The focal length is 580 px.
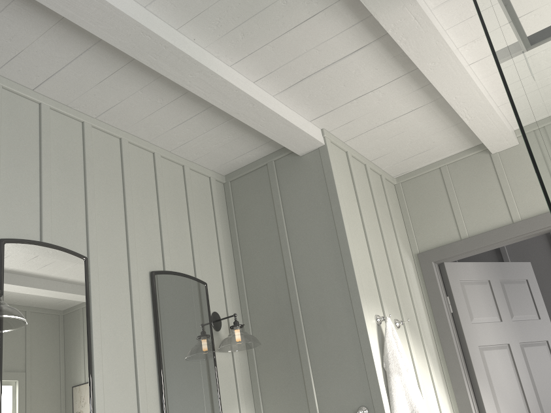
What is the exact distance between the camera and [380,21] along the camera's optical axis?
8.04 feet

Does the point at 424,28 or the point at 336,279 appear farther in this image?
the point at 336,279

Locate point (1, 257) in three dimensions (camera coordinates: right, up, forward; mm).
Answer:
(-1054, -197, 2176)

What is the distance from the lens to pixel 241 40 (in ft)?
8.37

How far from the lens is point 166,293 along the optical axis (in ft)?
9.46

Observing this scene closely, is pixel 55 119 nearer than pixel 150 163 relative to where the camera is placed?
Yes

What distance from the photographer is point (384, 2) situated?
235 centimetres

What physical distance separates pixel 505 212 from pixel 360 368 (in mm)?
1514

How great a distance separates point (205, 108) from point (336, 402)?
165cm

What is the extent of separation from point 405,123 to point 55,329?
228 cm

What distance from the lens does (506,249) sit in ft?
16.1

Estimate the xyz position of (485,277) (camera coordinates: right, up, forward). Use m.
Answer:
(1.43, -0.49, 4.00)

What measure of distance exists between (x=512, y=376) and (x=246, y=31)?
2.75m

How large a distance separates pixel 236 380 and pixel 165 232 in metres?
0.89

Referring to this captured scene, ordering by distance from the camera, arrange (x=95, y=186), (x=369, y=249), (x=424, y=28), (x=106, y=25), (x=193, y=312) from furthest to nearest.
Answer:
(x=369, y=249) → (x=193, y=312) → (x=95, y=186) → (x=424, y=28) → (x=106, y=25)

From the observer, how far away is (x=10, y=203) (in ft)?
7.62

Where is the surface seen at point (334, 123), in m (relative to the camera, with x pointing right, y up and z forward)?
(0.34, 0.47, 3.35)

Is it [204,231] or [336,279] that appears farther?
[204,231]

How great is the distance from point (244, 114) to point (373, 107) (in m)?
0.78

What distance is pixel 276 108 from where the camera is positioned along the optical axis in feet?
9.77

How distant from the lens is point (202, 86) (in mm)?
2652

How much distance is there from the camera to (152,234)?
298 cm

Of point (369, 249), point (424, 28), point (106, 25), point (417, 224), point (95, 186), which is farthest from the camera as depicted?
point (417, 224)
